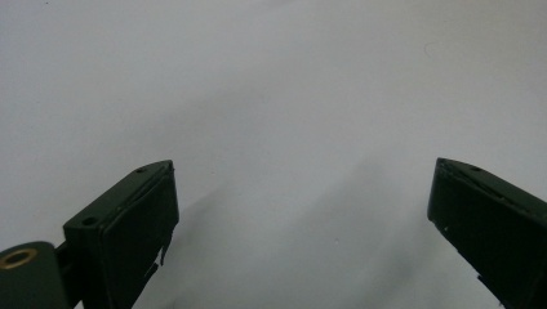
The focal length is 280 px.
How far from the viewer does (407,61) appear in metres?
0.164

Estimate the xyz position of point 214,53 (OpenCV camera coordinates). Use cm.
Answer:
(-3.4, -5.8, 16.0)

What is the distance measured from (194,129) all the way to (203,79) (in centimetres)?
3.3

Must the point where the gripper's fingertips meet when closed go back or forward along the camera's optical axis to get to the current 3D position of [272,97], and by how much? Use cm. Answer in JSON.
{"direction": "forward", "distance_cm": 3.2}

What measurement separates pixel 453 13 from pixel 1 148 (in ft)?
0.885

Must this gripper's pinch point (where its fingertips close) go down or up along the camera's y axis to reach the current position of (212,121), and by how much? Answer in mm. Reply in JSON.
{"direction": "up", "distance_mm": 24}

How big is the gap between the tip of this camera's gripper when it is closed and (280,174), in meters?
0.012

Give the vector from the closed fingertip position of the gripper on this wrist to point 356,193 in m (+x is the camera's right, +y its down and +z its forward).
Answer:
(0.026, 0.009, 0.007)

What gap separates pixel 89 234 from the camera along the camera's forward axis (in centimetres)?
5.6

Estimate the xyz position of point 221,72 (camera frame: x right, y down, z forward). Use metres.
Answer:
(-0.029, -0.045, 0.152)

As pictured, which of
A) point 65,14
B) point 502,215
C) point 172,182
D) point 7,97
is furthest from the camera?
point 65,14

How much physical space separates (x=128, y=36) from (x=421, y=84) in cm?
17.0

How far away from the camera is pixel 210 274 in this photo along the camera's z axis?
0.102m

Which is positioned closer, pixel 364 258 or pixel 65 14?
pixel 364 258

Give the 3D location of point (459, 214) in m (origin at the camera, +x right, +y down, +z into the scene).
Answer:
(0.051, 0.016, 0.076)

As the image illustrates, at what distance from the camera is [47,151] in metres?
0.124

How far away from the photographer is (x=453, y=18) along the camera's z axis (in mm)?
187

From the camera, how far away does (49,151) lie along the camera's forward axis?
0.124 meters

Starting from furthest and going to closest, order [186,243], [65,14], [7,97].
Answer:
[65,14], [7,97], [186,243]

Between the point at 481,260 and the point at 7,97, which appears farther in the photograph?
the point at 7,97

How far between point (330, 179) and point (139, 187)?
79 mm

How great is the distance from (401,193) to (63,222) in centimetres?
13.9

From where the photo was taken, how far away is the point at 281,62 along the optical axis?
0.520 ft

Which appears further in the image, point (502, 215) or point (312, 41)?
point (312, 41)

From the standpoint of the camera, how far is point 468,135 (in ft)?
0.455

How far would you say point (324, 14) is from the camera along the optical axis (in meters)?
0.182
